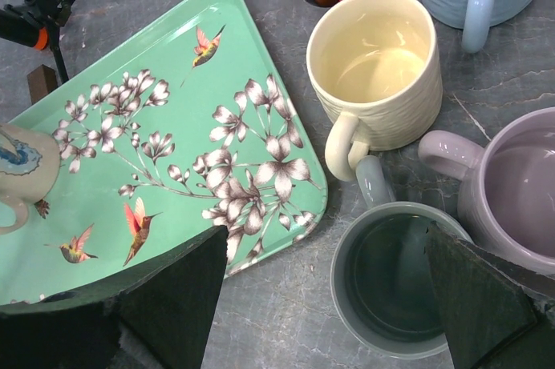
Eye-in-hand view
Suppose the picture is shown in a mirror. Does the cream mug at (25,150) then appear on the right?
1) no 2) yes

2)

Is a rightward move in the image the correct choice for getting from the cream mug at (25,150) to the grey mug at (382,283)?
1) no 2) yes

2)

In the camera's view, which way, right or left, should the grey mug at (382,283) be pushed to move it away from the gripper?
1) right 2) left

1)

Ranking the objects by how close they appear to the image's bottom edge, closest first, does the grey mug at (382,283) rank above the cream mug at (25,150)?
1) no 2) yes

2)

